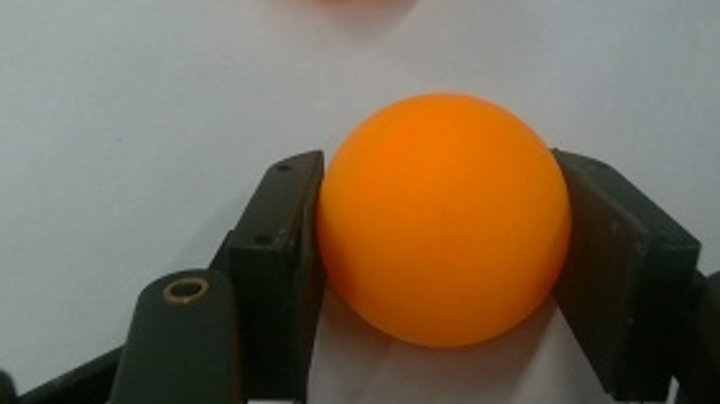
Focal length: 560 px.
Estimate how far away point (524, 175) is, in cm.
8.1
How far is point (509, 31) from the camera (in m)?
0.138
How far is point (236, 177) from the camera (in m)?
0.118
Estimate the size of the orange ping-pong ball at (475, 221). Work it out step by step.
Actual size: about 3.9 cm
Edges: (317, 221), (570, 221)
Size in the image = 570 - 317 = 253 px
